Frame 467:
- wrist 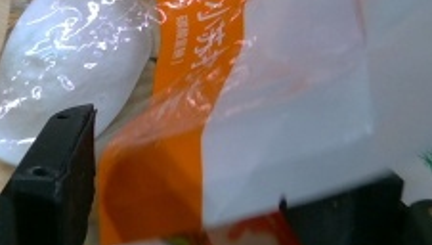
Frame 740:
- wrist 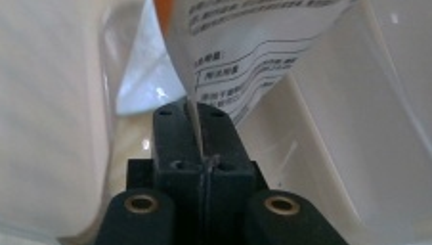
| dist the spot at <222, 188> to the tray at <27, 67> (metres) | 0.158 |
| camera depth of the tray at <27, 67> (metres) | 0.198 |
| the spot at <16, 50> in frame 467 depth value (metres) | 0.160 |
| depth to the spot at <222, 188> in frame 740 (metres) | 0.079 |
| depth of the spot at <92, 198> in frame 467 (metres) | 0.095 |
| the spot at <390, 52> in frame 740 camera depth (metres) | 0.200 |
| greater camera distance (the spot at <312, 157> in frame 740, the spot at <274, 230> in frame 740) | spot at <312, 157> in frame 740 |
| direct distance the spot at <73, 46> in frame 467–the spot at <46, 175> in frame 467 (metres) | 0.094 |
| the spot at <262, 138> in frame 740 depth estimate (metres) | 0.188 |
